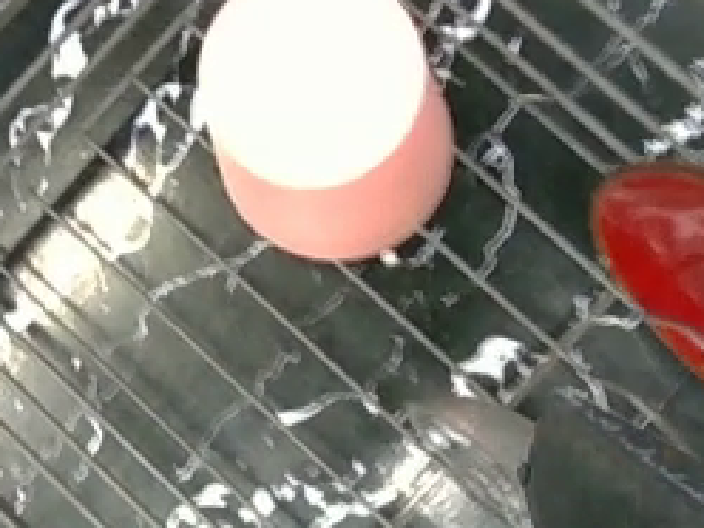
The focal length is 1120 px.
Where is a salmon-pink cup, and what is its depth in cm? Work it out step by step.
Position in the image: (319, 95)
Edges: (218, 150), (432, 75)
Size in the image = sqrt((432 - 218)^2 + (150 - 75)^2) = 227 px
Physical size: about 6.0 cm
Distance from the camera = focal length * physical size / size in the image = 1120 * 6.0 / 227 = 29.6 cm
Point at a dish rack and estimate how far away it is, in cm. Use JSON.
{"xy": [174, 415], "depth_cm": 44.9}
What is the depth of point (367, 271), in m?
0.442
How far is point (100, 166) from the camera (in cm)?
46.0
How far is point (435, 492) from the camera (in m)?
0.433
